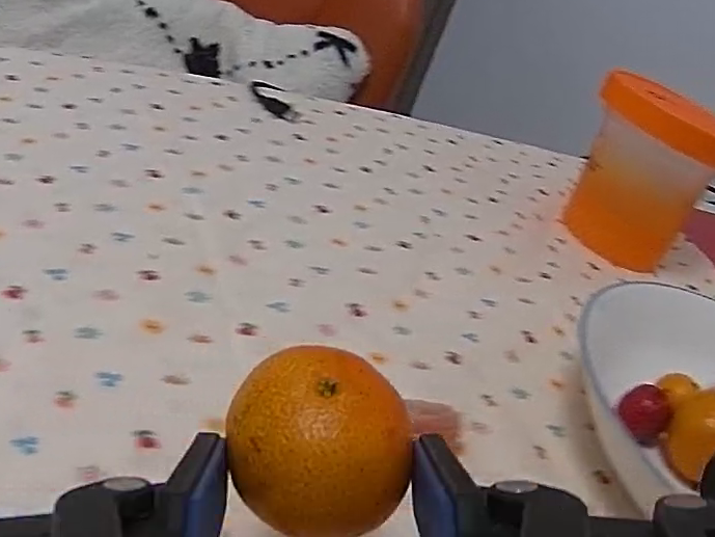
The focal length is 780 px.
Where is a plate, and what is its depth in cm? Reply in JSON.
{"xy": [639, 331], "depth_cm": 34.8}
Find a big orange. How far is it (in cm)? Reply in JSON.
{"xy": [317, 426], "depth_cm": 14.4}
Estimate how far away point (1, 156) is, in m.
0.34
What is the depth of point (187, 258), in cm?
32.3
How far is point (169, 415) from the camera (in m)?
0.24
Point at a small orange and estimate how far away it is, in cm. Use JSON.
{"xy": [714, 417], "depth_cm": 27.9}
